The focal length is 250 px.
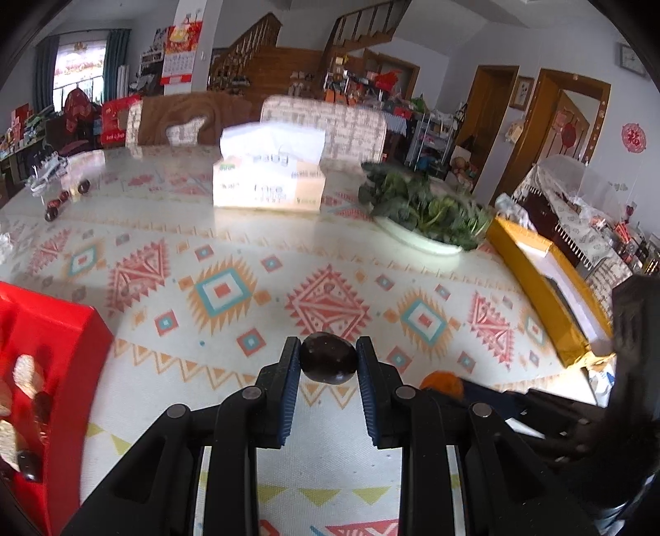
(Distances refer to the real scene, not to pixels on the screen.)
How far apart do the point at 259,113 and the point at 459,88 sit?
13.253 ft

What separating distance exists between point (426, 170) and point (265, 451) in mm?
3861

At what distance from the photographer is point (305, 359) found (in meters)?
0.113

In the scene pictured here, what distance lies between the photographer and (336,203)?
362mm

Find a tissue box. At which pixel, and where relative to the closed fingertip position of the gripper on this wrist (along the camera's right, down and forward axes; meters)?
[268,177], offset (-0.071, -0.152, 0.145)

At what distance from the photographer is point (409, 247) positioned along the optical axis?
1.036ft

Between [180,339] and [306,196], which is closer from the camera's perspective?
[180,339]

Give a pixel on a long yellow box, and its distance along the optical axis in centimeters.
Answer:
(545, 285), 26.3 centimeters

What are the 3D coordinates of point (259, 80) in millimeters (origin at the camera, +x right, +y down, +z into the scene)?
(-1005, -2839, 2723)

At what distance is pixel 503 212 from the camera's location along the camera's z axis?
0.506m

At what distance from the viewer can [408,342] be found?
20.3 cm

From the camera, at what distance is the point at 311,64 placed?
109.33 inches

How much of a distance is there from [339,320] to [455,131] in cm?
401.0

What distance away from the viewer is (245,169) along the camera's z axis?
0.265 m

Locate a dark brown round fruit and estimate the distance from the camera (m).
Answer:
(328, 358), 0.109 m

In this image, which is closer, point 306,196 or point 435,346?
point 435,346

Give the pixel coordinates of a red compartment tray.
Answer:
[54, 330]

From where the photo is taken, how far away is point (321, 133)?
28.9 cm

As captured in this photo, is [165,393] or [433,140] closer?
[165,393]

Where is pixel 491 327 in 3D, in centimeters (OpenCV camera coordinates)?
(17.9, 5.5, 23.5)

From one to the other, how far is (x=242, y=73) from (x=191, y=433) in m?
4.202
